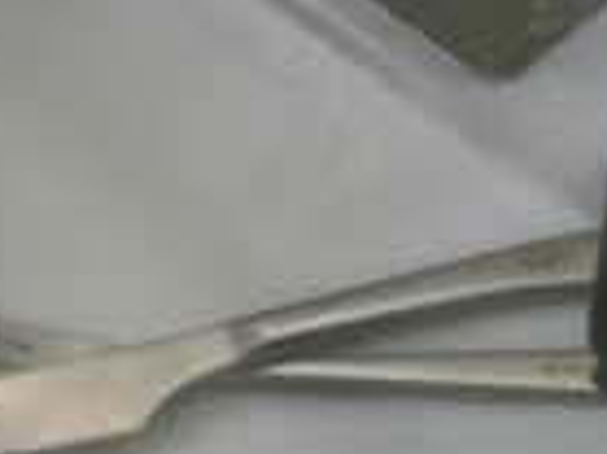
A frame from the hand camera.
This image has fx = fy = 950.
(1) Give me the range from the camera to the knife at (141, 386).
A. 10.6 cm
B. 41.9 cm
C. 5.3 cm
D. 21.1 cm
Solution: D.
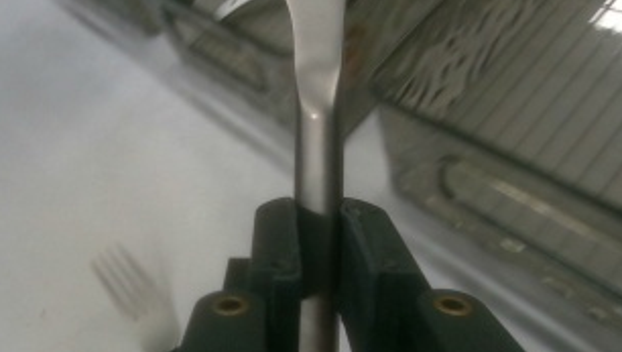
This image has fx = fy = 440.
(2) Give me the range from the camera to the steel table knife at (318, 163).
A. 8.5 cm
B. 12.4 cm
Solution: A.
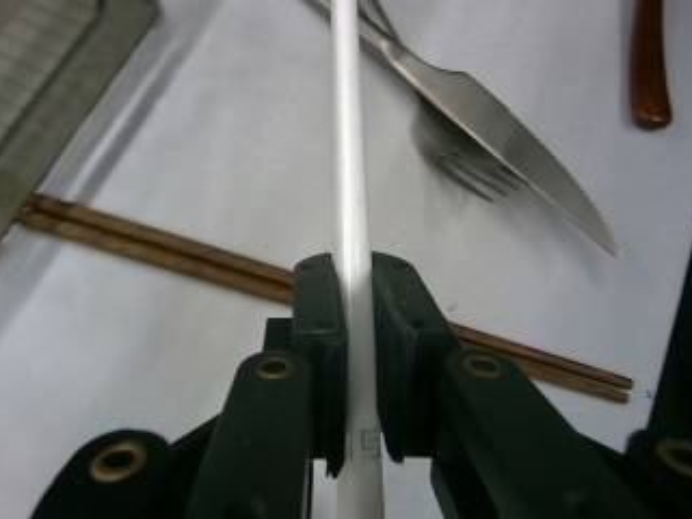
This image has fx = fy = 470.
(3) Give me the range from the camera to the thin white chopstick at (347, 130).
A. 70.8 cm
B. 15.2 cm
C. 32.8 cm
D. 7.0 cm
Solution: B.
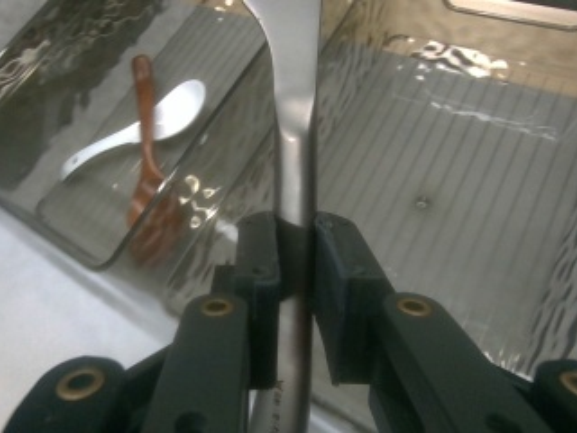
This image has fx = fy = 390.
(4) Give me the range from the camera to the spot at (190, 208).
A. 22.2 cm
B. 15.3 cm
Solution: A.
